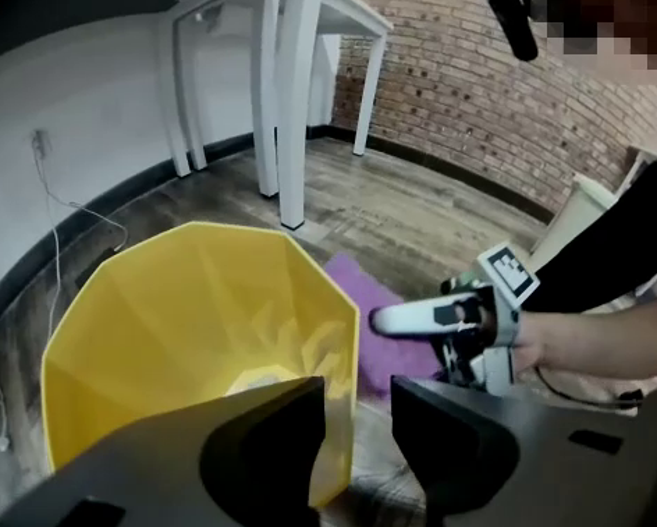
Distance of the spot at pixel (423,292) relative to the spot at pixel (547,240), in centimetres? 64.7 centimetres
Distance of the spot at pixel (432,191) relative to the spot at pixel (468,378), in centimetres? 101.1 centimetres
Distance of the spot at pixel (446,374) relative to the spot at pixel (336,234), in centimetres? 51.6 centimetres
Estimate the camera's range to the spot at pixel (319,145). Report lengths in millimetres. 1305 millimetres
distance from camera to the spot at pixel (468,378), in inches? 6.5 inches
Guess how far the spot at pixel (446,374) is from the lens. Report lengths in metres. 0.187 metres
